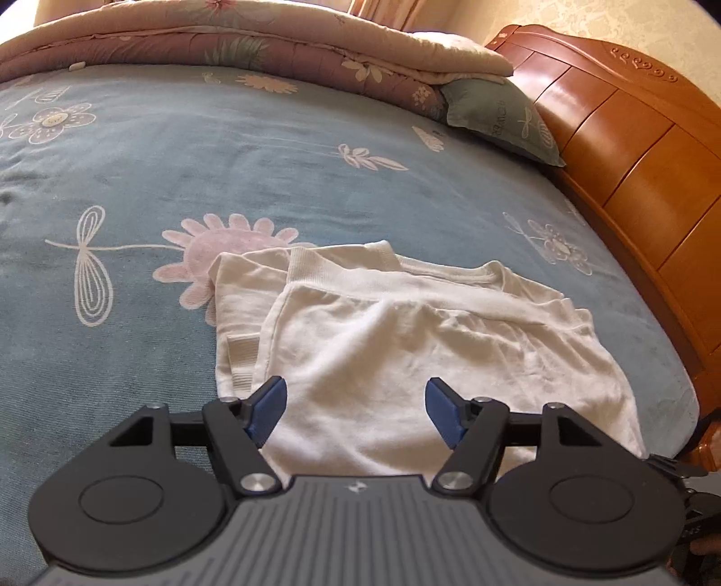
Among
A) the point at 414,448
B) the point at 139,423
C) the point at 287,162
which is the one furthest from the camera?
the point at 287,162

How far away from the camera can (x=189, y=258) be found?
0.807 feet

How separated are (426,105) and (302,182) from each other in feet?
2.212

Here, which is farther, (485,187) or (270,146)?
(485,187)

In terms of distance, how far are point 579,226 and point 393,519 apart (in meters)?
0.921

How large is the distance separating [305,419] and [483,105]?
938 mm

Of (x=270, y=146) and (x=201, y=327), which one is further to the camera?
(x=270, y=146)

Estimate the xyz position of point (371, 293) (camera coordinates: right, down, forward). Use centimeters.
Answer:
(1.1, -0.9, 26.8)

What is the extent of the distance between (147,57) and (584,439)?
105.1cm

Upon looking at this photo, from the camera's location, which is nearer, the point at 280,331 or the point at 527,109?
the point at 280,331

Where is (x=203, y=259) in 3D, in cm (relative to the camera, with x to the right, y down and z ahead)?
(-12.4, -3.6, 25.1)

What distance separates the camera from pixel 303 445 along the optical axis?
0.166 meters

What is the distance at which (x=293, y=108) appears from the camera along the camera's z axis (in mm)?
556

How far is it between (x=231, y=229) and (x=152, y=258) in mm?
82

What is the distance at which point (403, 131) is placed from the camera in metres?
0.656

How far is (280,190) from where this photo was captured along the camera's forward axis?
359 millimetres

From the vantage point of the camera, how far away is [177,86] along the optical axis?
1.631 feet

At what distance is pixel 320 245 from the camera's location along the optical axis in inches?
12.33

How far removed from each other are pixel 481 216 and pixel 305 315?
1.252 feet

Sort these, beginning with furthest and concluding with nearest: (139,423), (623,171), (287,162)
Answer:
1. (623,171)
2. (287,162)
3. (139,423)

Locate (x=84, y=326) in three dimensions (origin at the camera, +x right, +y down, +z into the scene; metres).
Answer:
(-0.187, 0.015, 0.175)

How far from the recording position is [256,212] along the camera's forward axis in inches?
12.64

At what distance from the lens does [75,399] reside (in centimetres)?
14.5
